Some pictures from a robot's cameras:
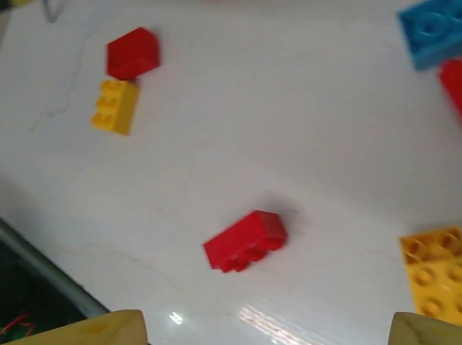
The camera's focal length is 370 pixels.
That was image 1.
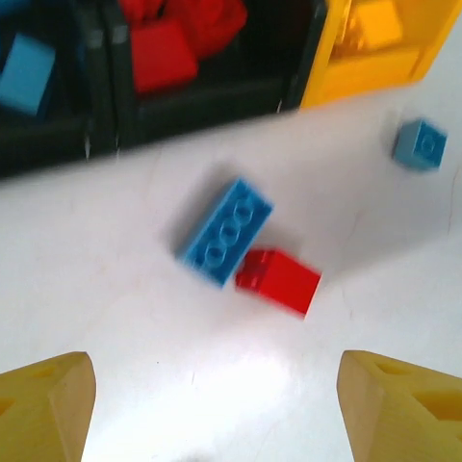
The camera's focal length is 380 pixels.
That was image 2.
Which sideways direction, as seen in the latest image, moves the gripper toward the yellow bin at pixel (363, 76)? right
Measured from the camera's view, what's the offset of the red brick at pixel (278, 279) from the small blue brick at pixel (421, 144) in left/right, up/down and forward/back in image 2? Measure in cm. left: 12.6 / down: 9.8 / back: 6.4
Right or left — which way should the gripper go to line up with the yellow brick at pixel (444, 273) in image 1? right
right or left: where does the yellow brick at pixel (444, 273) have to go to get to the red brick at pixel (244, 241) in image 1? left
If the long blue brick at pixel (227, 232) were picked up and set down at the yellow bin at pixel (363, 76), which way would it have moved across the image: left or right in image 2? right
